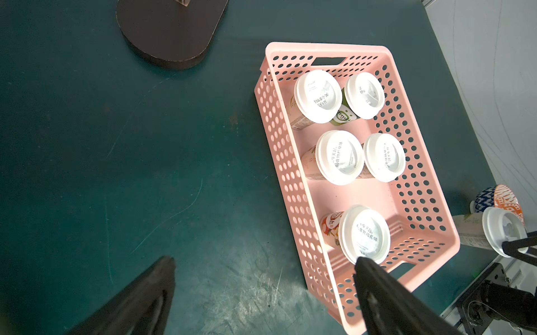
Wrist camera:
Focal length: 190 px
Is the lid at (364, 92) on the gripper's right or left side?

Right.

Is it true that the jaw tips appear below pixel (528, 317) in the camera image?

No.

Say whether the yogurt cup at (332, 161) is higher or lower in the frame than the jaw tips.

Higher.

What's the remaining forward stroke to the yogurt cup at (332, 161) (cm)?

Approximately 17.4 centimetres.

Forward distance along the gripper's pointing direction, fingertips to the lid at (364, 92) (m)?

Approximately 0.247 metres.

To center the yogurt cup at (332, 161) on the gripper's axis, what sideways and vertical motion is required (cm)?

Right: 9.5 centimetres; down: 3.0 centimetres.

